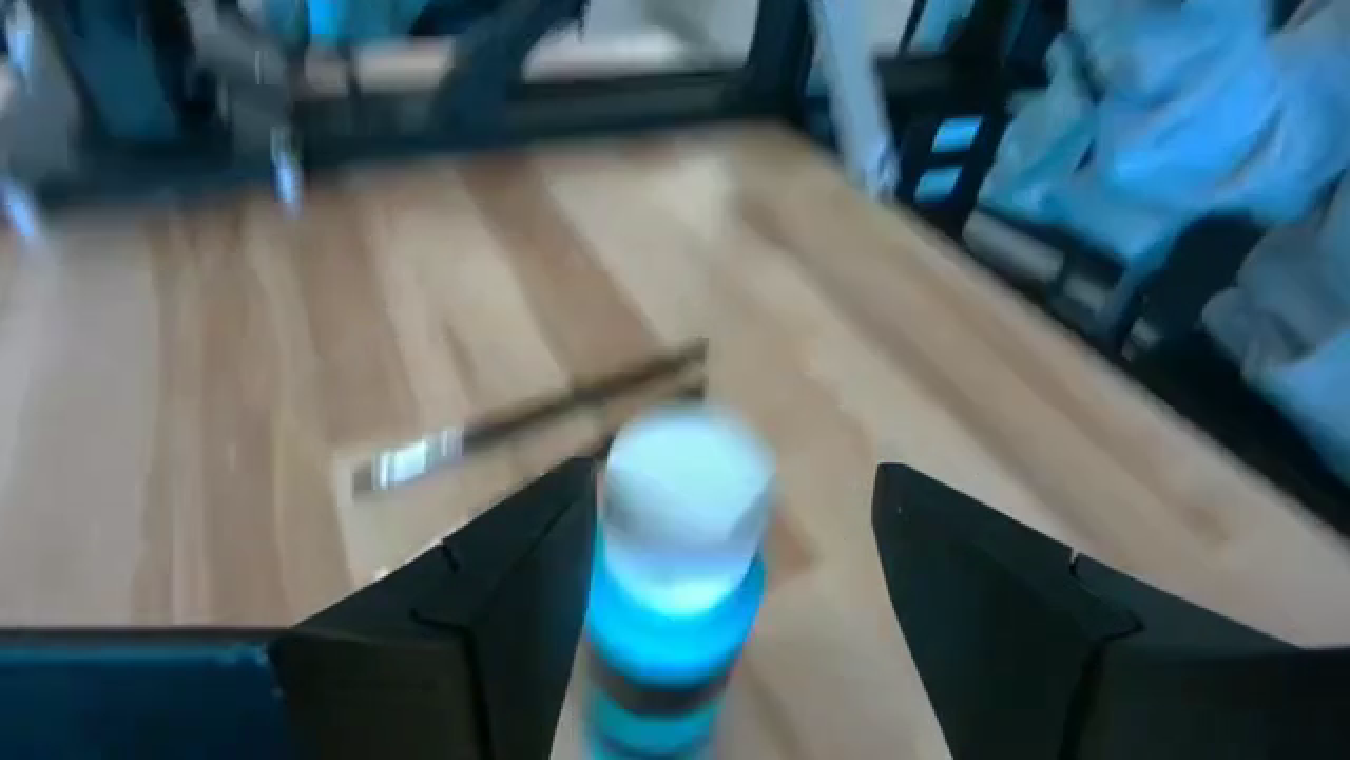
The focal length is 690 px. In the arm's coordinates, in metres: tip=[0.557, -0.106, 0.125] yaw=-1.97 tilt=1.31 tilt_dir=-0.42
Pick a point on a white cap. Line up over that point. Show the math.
White cap: at (686, 505)
Going straight down, the gripper lands at: (733, 571)
Error right in the image ≈ -0.009 m
Error up in the image ≈ -0.012 m, after correcting for the viewing angle (in raw pixels, the point is above the landing spot)
Image right, in the arm's axes = (cos(yaw), sin(yaw)) = (cos(-1.97), sin(-1.97)) = (-0.389, -0.921)
Image up, in the arm's axes = (-sin(yaw), cos(yaw)) = (0.921, -0.389)
Move = error right × image right + error up × image up = -0.009 × (-0.389, -0.921) + (-0.012) × (0.921, -0.389) = (-0.008, 0.013) m
Target = tip + move = (0.557, -0.106) + (-0.008, 0.013) = (0.549, -0.093) m
Length of the move = √((-0.008)² + 0.013²) = 0.015 m
Lined up to begin with (within 0.02 m)? 0.015 < 0.02, so yes
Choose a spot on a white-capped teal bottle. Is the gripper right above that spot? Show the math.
White-capped teal bottle: at (682, 653)
Going straight down, the gripper lands at: (733, 571)
Error right in the image ≈ -0.009 m
Error up in the image ≈ -0.012 m
Image right, in the arm's axes = (cos(yaw), sin(yaw)) = (cos(-1.97), sin(-1.97)) = (-0.389, -0.921)
Image up, in the arm's axes = (-sin(yaw), cos(yaw)) = (0.921, -0.389)
Move = error right × image right + error up × image up = -0.009 × (-0.389, -0.921) + (-0.012) × (0.921, -0.389) = (-0.008, 0.013) m
Target = tip + move = (0.557, -0.106) + (-0.008, 0.013) = (0.549, -0.093) m
Length of the move = √((-0.008)² + 0.013²) = 0.015 m
Lined up (within 0.02 m)? 0.015 < 0.02, so yes
